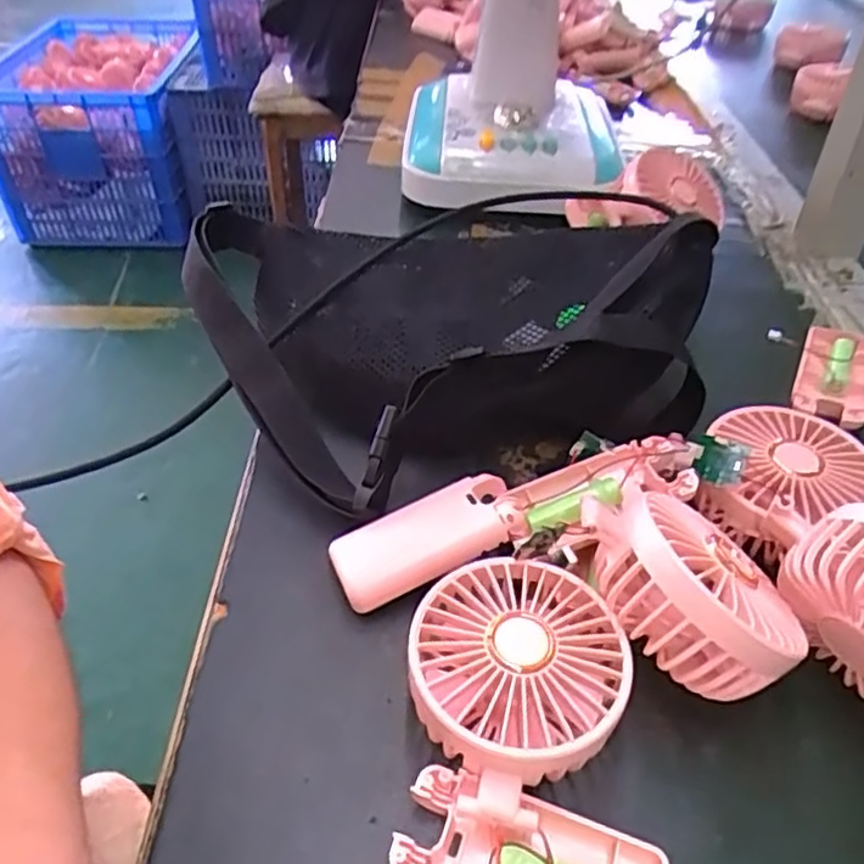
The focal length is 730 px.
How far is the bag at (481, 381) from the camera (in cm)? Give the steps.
Edge pixels: (182, 280), (706, 297)
Real size ≈ 32.1 cm
Size in pixels = √((706 − 182)² + (297 − 280)²) = 524 px
Distance from the camera = focal length × real size / size in pixels = 730 × 32.1 / 524 = 44.7 cm
